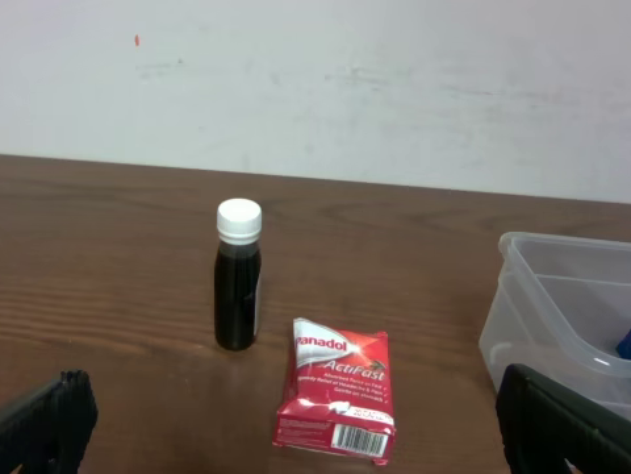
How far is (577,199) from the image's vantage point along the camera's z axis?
2.098 ft

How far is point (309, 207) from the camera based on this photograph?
1.765 ft

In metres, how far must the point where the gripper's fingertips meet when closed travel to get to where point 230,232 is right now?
0.19

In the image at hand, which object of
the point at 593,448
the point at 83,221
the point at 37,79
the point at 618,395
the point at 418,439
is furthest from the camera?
the point at 37,79

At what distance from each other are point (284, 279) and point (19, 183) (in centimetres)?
37.7

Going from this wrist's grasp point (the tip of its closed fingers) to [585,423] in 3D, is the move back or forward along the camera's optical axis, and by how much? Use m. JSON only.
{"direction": "back", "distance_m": 0.024}

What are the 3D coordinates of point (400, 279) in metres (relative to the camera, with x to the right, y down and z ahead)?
(0.082, 0.042, 0.425)

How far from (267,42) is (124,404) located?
0.42 m

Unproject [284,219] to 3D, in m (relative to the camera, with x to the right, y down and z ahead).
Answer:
(-0.037, -0.021, 0.505)

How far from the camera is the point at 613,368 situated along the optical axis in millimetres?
212

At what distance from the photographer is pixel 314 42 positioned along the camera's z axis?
510mm

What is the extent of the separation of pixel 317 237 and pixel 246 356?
0.19 m

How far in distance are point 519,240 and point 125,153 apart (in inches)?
19.61

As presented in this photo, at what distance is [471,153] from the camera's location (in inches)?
23.37

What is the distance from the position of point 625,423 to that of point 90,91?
0.61 m

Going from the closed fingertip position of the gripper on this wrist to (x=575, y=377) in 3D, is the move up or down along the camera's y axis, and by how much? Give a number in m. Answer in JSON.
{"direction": "down", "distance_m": 0.038}

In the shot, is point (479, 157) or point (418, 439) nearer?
point (418, 439)

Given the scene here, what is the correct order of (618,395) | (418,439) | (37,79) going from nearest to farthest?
(618,395) → (418,439) → (37,79)

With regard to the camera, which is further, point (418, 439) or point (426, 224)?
point (426, 224)

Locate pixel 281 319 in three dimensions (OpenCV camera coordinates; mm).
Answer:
(-29, 69, 359)

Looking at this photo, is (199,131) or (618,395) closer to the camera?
(618,395)

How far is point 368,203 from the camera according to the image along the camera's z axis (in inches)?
22.16

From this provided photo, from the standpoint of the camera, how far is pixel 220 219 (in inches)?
10.90

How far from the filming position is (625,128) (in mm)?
585

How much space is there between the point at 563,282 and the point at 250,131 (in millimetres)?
399

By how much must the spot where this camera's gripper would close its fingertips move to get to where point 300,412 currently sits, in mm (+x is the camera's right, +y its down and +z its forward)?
(-2, 68, 153)

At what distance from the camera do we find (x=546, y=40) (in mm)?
521
